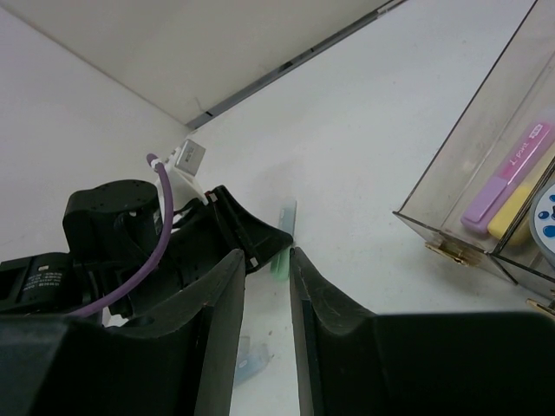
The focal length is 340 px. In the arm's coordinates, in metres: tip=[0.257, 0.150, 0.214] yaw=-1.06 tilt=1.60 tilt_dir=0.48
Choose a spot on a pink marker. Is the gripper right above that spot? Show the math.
Pink marker: at (538, 136)
Spot straight below the gripper: (454, 360)
Offset right in the image ~ 0.126 m
Offset up in the image ~ 0.133 m
Image right, in the arm's axes = (cos(yaw), sin(yaw)) = (cos(-1.06), sin(-1.06)) = (0.489, -0.872)
Image up, in the arm's axes = (-sin(yaw), cos(yaw)) = (0.872, 0.489)
Move = offset right * image right + offset up * image up = 0.126 * (0.489, -0.872) + 0.133 * (0.872, 0.489) = (0.178, -0.045) m
Goal = tip + move = (0.257, 0.150) + (0.178, -0.045) = (0.435, 0.105) m
Length of the move = sqrt(0.178**2 + (-0.045)**2) = 0.184 m
Lined up (within 0.02 m)? 0.184 >= 0.02, so no
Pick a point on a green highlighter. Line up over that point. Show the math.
Green highlighter: at (280, 263)
Spot straight below the gripper: (454, 360)
Offset right in the image ~ -0.158 m
Offset up in the image ~ 0.152 m
Image right, in the arm's axes = (cos(yaw), sin(yaw)) = (cos(-1.06), sin(-1.06)) = (0.489, -0.872)
Image up, in the arm's axes = (-sin(yaw), cos(yaw)) = (0.872, 0.489)
Move = offset right * image right + offset up * image up = -0.158 * (0.489, -0.872) + 0.152 * (0.872, 0.489) = (0.055, 0.212) m
Goal = tip + move = (0.257, 0.150) + (0.055, 0.212) = (0.312, 0.362) m
Length of the move = sqrt(0.055**2 + 0.212**2) = 0.219 m
Lined up before the move (within 0.02 m)? 0.219 >= 0.02, so no
